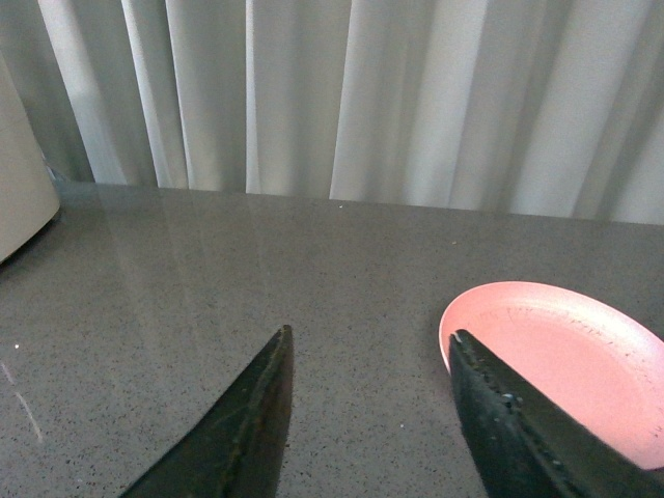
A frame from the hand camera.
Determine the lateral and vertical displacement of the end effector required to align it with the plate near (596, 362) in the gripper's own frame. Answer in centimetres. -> Move 26.0 cm to the right and 23.3 cm down.
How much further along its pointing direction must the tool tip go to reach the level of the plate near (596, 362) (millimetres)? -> Around 228 mm to go.
